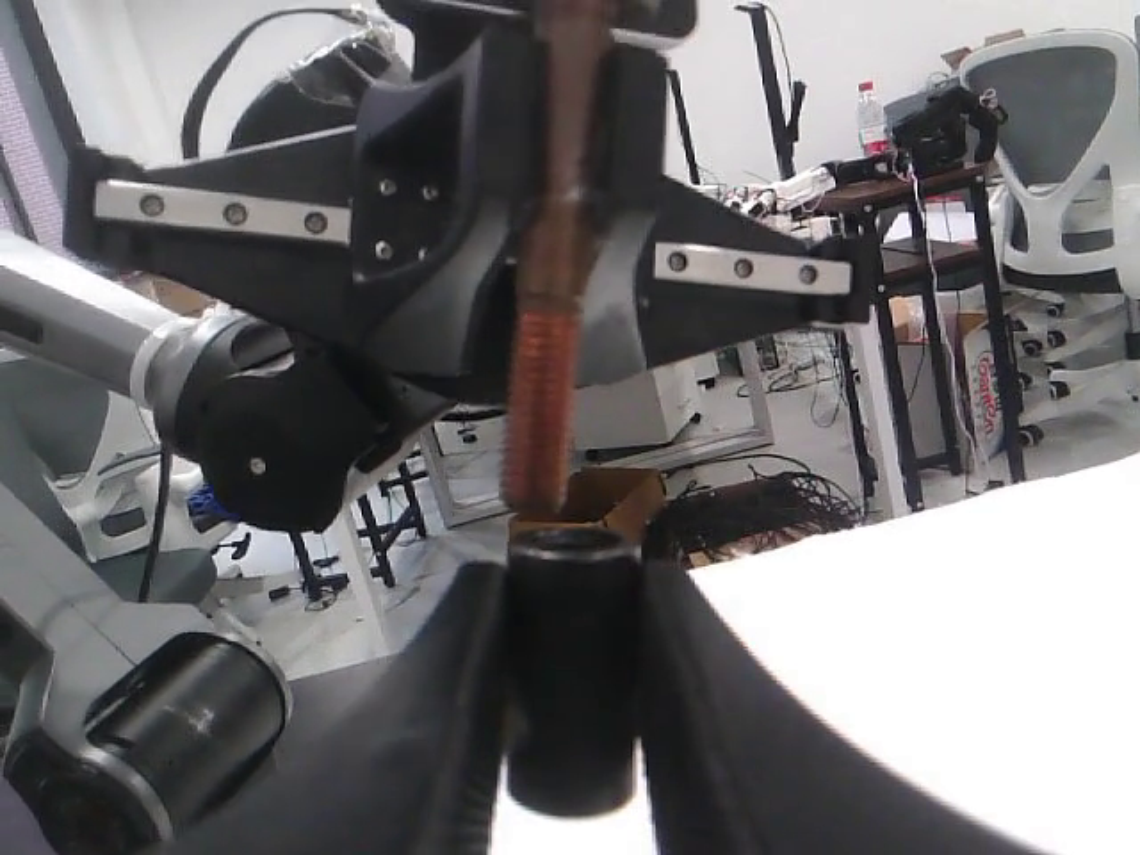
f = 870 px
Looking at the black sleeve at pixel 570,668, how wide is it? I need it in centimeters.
1.6 cm

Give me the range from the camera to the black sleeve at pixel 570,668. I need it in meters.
0.104 m

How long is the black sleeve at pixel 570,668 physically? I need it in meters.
0.034 m

